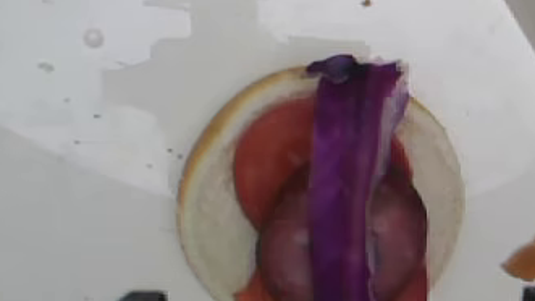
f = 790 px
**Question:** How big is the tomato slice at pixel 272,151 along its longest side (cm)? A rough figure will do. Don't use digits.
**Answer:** Four centimetres.

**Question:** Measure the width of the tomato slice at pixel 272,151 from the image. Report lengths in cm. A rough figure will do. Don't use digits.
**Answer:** Two centimetres.

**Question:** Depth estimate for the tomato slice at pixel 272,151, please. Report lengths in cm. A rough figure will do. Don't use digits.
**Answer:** Twenty-four centimetres.

